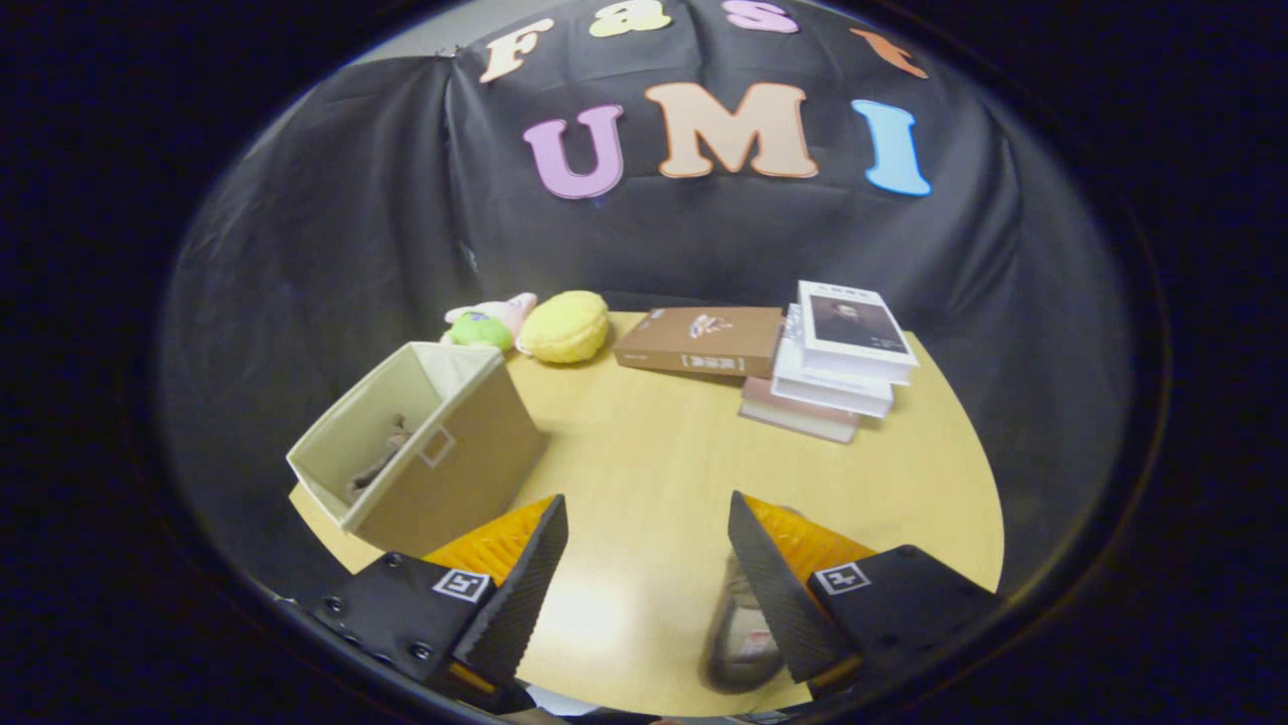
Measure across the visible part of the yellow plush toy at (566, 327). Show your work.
True span ~ 15.7 cm
Endpoints: (522, 327), (608, 327)
Apparent span = 608 - 522 = 86 px
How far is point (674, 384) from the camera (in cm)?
51.9
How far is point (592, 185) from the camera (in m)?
0.708
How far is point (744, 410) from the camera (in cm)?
44.6
